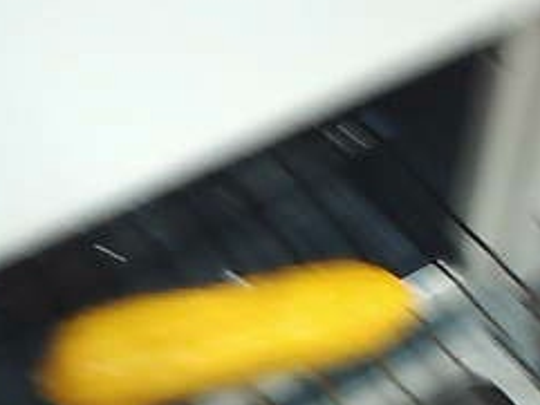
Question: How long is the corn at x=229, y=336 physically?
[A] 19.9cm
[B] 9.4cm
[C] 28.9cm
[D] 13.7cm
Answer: [D]

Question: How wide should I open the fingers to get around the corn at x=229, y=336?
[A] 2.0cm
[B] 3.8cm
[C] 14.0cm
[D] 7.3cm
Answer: [B]

